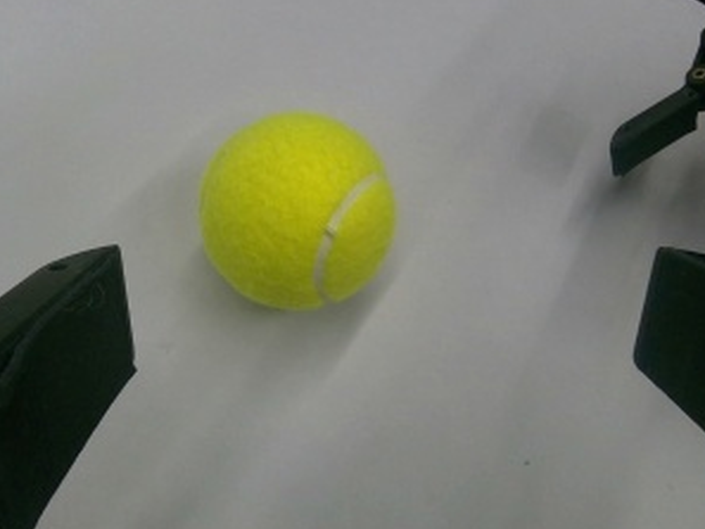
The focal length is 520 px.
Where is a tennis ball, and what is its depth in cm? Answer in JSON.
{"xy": [297, 214], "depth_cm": 14.6}
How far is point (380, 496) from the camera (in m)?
0.177
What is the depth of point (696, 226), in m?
0.266
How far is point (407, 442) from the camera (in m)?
0.187
